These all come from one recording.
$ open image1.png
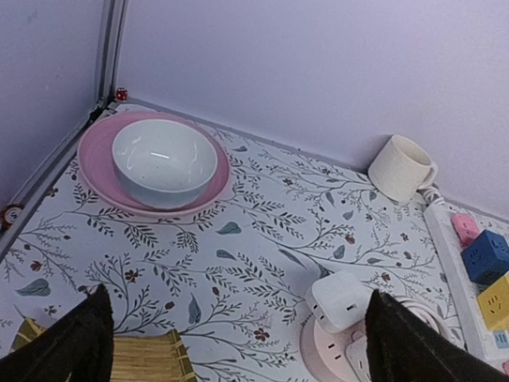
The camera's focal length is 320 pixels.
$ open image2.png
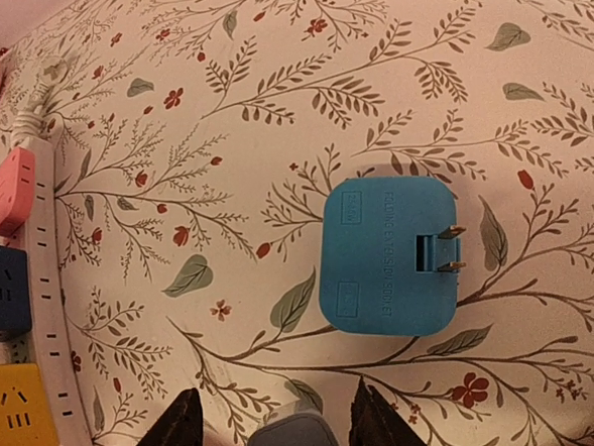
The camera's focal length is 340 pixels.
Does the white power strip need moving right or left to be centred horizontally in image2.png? right
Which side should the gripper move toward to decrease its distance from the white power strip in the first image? right
